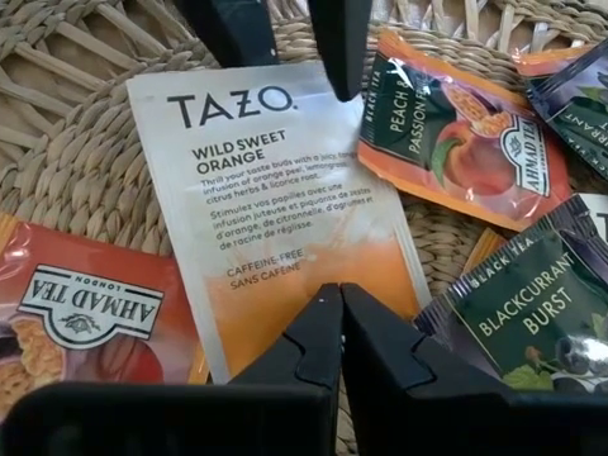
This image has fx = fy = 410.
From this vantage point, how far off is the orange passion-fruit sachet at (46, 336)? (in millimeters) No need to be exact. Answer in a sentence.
The orange passion-fruit sachet at (46, 336) sits about 93 mm away.

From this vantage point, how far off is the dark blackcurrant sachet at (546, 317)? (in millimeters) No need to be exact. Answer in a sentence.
The dark blackcurrant sachet at (546, 317) sits about 104 mm away.

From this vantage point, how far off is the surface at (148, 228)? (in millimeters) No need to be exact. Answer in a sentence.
The surface at (148, 228) sits about 111 mm away.

